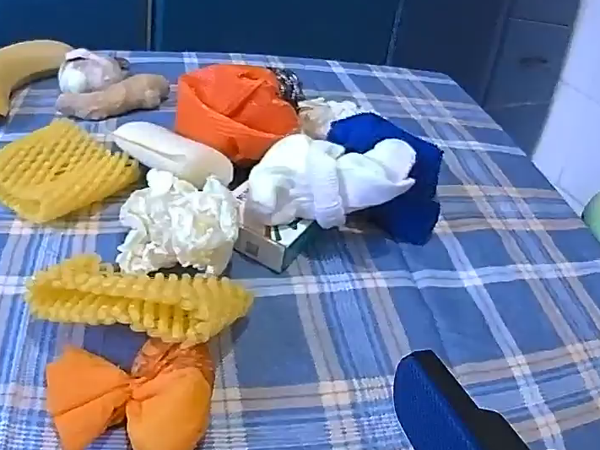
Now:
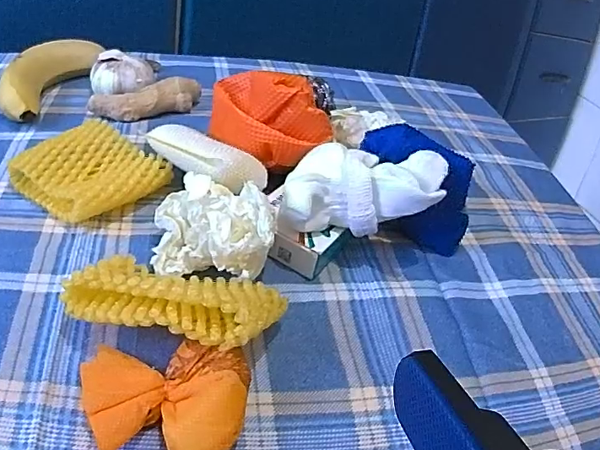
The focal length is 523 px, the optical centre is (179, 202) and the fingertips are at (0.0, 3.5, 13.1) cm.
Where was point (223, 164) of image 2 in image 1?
[186, 159]
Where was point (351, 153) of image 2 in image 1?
[316, 144]
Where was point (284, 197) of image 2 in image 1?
[249, 190]
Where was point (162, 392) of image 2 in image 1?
[126, 390]
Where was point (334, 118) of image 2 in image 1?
[302, 109]
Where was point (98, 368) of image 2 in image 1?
[64, 368]
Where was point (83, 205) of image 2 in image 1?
[49, 206]
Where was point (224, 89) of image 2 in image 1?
[188, 85]
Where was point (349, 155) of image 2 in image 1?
[315, 147]
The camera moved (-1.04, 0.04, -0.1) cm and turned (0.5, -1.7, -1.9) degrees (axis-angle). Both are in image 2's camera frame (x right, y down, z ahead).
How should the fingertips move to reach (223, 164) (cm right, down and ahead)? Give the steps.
In image 1: (186, 159)
Lens distortion: small
Without the rotation = (186, 159) rotated by (-0.5, 1.7, 1.9) degrees = (203, 164)
Shift in x = 203 - 223 = -20 px
Pixels from centre = 203 - 179 = 24 px
Depth = (focal length × move right - pixels from centre × move ahead) / shift = (523 × (-1.04) - 24 × (-0.1)) / (-20) = (-543.92 - (-2.4)) / (-20) = -541.52 / (-20) = 27.1 cm
Right of the camera = (x - centre x) × depth / focal length = (223 - 179) × 27.1 / 523 = 2.3 cm
Down from the camera = (y - centre y) × depth / focal length = (164 - 202) × 27.1 / 523 = -2.0 cm
From the fingertips = (right, down, depth) - fingertips = (2.3, -2.0, 27.1) - (0.0, 3.5, 13.1) = (2.3, -5.5, 14.0) cm
Between the fingers? no
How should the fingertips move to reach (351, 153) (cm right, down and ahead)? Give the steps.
In image 1: (316, 144)
Lens distortion: too large to triangulate
Depth ≈ 27.1 cm
Right of the camera ≈ 9.3 cm
Down from the camera ≈ -2.7 cm
From the fingertips = (right, down, depth) - fingertips = (9.3, -2.7, 27.1) - (0.0, 3.5, 13.1) = (9.3, -6.2, 14.0) cm
Between the fingers? no
